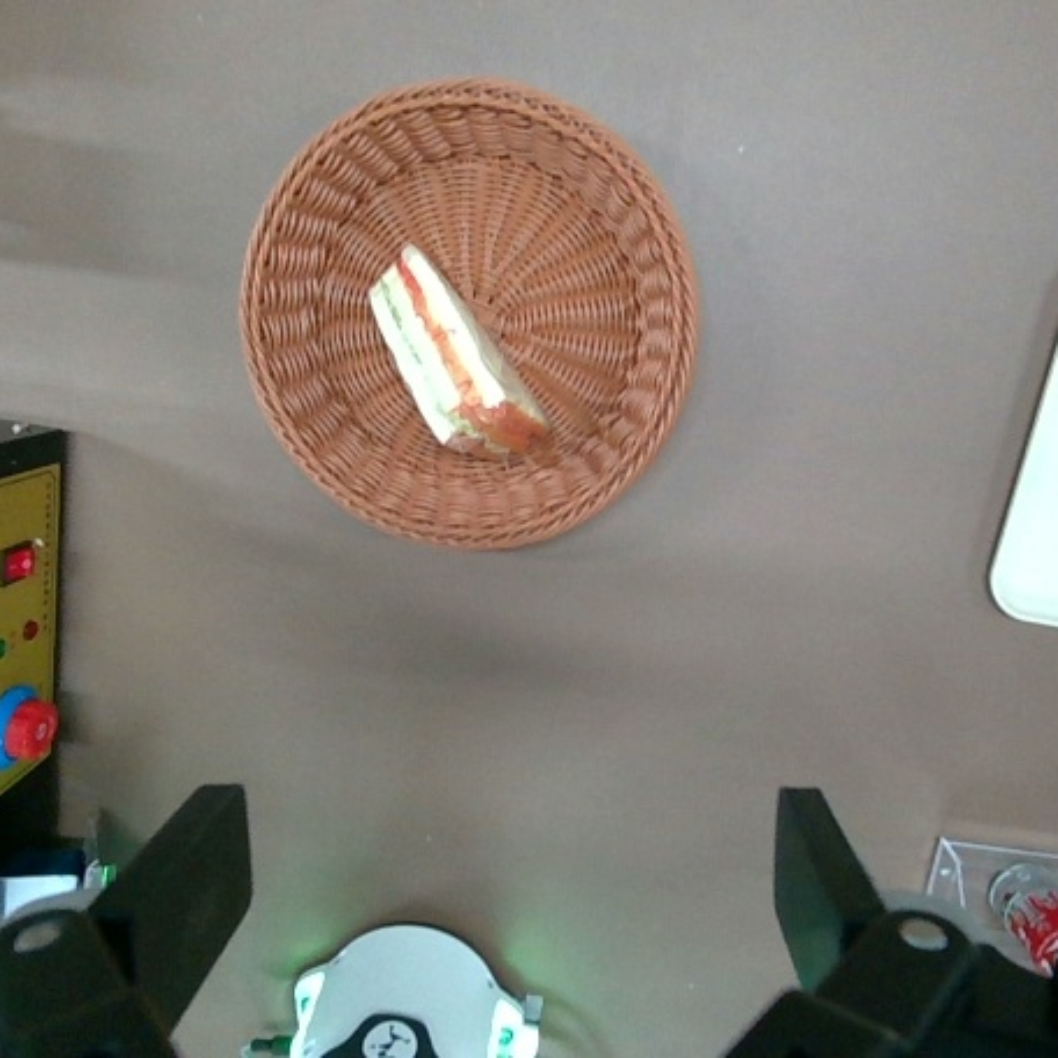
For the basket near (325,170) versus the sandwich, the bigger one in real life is the basket.
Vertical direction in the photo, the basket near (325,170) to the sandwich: down.
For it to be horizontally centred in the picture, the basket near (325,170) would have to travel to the right.
